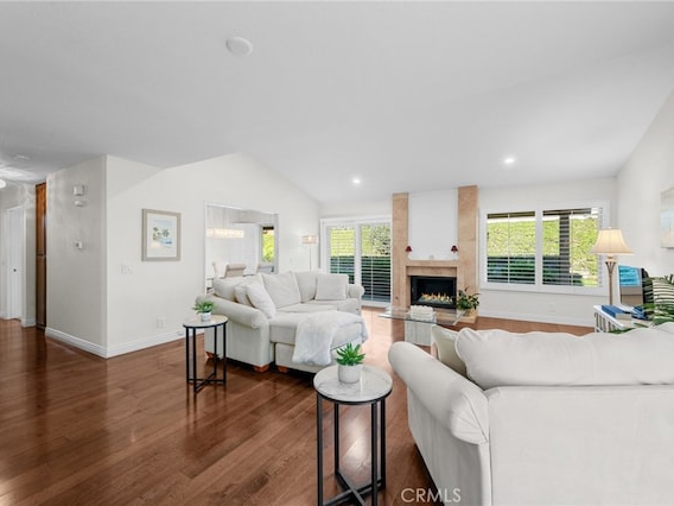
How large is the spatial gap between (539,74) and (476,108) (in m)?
1.64

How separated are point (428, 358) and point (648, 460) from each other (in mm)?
823

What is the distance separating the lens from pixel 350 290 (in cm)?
515

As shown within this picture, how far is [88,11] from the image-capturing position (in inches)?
61.0

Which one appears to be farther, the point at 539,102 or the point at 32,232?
the point at 32,232

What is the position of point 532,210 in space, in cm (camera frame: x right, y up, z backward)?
(349, 75, -561)

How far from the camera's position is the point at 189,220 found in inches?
184

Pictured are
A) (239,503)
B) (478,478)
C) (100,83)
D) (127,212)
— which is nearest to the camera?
(478,478)

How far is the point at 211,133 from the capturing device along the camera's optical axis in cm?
309

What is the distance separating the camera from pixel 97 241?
3.78 meters

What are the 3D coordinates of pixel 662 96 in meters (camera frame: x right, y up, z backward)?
(3.31, 1.58, -3.19)

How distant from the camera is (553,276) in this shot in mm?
5442

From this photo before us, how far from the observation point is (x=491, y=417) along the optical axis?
3.62 ft

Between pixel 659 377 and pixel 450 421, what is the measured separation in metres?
0.83

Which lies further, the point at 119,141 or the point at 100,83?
the point at 119,141

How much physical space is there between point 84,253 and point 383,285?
5340 millimetres

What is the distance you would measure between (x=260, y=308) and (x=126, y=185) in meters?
2.34

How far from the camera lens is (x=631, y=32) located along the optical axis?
182 centimetres

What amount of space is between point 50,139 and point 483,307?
22.0ft

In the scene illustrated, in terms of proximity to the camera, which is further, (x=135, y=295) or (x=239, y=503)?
(x=135, y=295)

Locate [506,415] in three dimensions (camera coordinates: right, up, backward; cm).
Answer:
(60, -57, -111)

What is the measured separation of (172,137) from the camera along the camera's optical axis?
3.18m

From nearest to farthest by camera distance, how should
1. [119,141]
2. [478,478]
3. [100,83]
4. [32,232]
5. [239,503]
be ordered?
[478,478] → [239,503] → [100,83] → [119,141] → [32,232]
